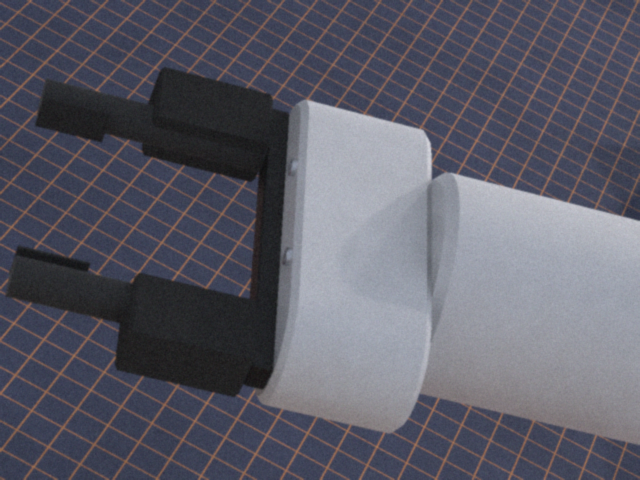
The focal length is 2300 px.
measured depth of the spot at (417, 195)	63.6 centimetres
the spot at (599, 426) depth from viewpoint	63.9 centimetres
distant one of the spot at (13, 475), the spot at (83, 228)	the spot at (83, 228)
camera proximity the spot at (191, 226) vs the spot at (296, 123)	the spot at (296, 123)
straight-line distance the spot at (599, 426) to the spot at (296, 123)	12.0 centimetres
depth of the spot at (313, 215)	61.8 centimetres
